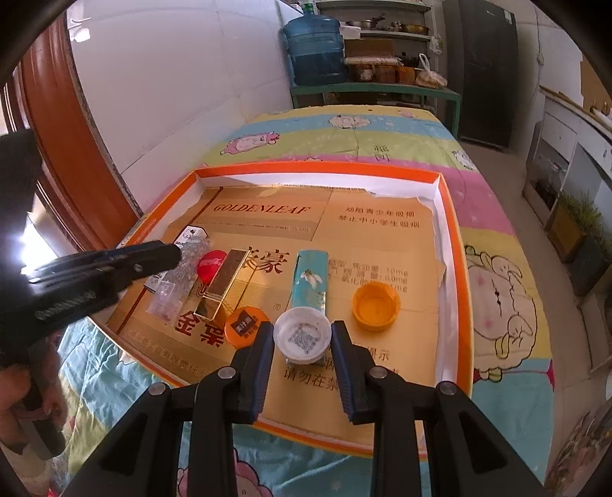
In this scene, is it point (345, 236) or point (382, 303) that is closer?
point (382, 303)

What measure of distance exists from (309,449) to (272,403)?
35 mm

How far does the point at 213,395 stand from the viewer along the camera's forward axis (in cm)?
6.3

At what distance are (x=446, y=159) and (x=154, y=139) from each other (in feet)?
1.540

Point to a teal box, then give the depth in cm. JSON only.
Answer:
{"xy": [310, 281], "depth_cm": 15.2}

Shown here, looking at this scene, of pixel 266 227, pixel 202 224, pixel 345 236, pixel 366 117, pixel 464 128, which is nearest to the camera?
pixel 345 236

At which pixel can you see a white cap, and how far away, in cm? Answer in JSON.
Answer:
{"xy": [302, 337], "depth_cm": 11.8}

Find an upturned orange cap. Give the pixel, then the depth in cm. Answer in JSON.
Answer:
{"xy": [377, 306], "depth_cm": 14.1}

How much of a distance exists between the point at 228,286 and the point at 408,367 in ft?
0.415

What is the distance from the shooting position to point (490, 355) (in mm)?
110

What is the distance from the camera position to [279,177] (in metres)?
0.251

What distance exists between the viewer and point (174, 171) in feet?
1.194

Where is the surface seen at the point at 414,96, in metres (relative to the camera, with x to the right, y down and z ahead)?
(0.936, -1.454, 1.435)

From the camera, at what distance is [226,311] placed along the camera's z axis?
15.2cm

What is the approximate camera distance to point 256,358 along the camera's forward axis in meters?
0.085

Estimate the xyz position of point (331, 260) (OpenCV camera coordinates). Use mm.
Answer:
(21, -5, 177)

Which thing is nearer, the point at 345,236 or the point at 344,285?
the point at 344,285

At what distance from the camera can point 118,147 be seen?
0.234 meters

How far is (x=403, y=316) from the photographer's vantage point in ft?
0.457

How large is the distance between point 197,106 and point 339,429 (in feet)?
1.855
